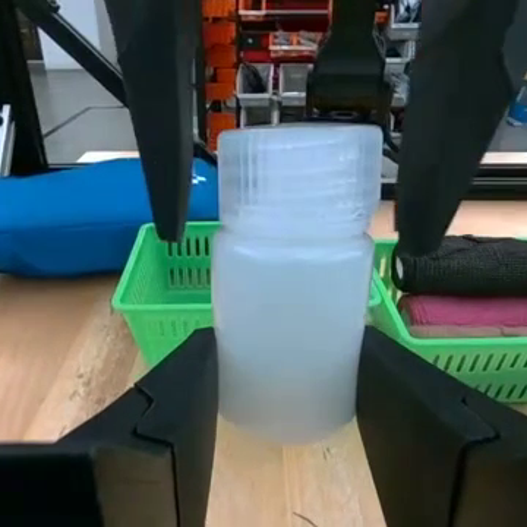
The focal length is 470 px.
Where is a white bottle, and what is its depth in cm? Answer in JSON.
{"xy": [297, 169], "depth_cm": 7.7}
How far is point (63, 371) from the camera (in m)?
0.301
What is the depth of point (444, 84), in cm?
8.5
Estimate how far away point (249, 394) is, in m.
0.091
